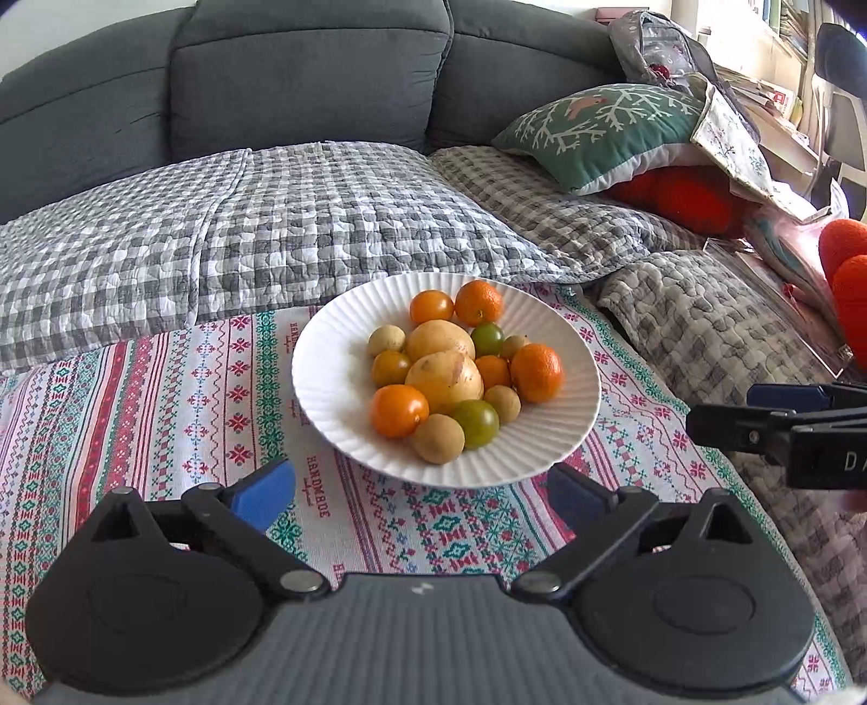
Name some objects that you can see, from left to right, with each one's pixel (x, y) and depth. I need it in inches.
1. gray checkered quilt: [226, 234], 14.0 in
2. white plate: [331, 364], 11.0 in
3. orange tomato: [396, 411], 9.0 in
4. orange tomato: [428, 305], 12.1 in
5. yellow potato: [430, 337], 11.1 in
6. yellow potato: [446, 379], 9.6 in
7. orange tomato: [477, 302], 12.0 in
8. green tomato: [479, 422], 9.0 in
9. green tomato: [487, 339], 11.7 in
10. orange tomato: [494, 370], 10.6 in
11. orange tomato: [537, 372], 9.9 in
12. gray checkered quilt: [583, 233], 16.6 in
13. green pillow: [593, 140], 17.3 in

